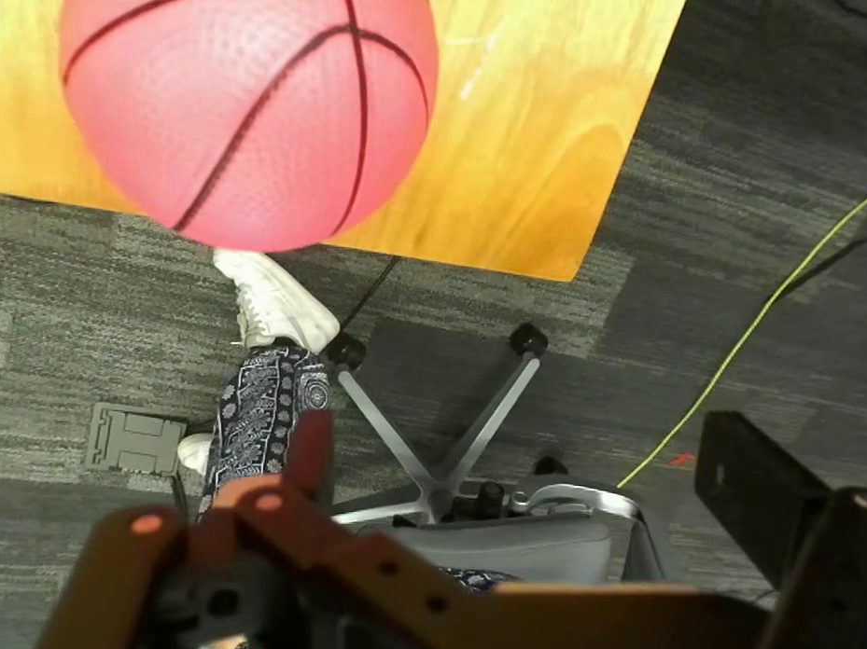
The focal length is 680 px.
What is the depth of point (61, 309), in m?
1.266
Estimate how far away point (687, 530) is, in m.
2.007
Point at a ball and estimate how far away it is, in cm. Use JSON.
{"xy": [251, 101], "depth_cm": 18.2}
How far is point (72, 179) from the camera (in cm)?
29.8
